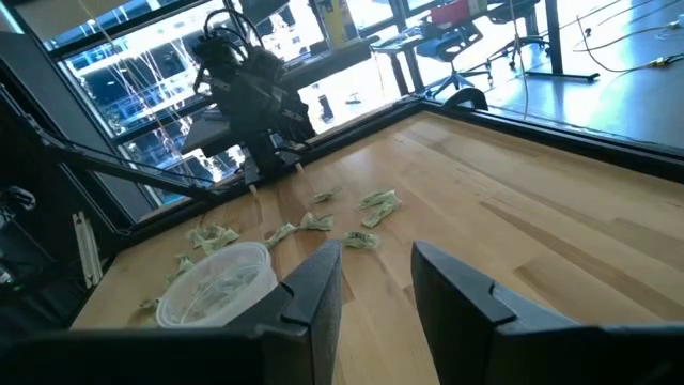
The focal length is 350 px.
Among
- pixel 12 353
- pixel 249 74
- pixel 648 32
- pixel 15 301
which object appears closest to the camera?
pixel 12 353

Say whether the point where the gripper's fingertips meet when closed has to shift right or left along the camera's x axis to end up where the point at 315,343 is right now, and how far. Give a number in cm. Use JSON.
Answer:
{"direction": "left", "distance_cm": 1.6}

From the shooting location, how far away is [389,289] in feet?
1.13

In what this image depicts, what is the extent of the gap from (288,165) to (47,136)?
421 millimetres

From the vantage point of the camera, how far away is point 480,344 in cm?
6.3

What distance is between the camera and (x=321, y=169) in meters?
0.71

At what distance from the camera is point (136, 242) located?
0.71 meters

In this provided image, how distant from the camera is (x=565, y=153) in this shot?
43.9 centimetres

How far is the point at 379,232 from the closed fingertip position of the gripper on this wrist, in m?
0.33

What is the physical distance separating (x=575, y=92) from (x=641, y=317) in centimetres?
270.7

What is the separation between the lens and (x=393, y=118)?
0.80m

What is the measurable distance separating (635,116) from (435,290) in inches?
95.94

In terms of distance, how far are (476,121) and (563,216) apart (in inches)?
12.62

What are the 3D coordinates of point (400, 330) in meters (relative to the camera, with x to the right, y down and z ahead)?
(0.045, 0.118, 0.298)

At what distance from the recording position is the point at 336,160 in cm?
72.3

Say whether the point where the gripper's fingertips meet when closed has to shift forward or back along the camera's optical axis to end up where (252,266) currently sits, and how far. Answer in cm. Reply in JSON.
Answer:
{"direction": "forward", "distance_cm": 22.9}

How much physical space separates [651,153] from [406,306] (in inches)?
11.97

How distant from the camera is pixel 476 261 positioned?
1.100 ft

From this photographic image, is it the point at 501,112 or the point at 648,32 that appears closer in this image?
the point at 501,112

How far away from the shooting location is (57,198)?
2.132 feet

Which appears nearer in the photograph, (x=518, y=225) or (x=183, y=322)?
(x=183, y=322)

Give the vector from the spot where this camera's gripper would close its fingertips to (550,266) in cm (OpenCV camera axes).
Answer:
(16.6, 4.5, 19.0)

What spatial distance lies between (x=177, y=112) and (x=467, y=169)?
2824 millimetres

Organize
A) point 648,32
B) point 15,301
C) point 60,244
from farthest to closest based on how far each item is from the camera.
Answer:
1. point 648,32
2. point 60,244
3. point 15,301

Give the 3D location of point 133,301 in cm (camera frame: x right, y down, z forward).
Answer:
(-31.8, 15.9, 51.1)

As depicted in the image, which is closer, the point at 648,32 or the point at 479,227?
the point at 479,227

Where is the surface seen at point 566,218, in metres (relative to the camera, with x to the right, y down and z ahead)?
(0.217, 0.025, 0.341)
